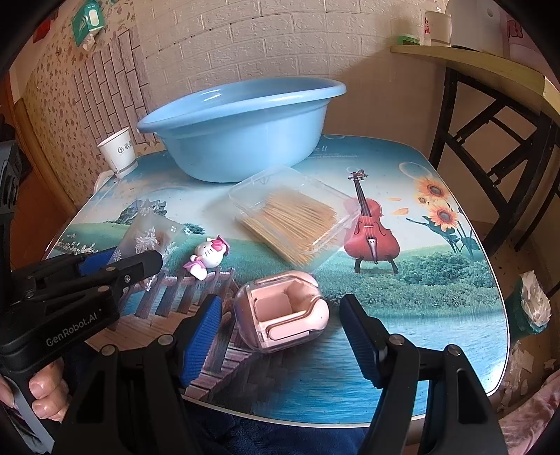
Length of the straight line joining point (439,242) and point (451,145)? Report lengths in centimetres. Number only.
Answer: 49.4
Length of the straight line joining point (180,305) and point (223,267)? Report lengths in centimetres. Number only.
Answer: 4.3
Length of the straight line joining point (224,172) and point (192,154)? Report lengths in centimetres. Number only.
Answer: 3.8
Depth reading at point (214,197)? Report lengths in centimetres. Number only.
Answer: 21.7
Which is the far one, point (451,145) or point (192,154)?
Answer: point (451,145)
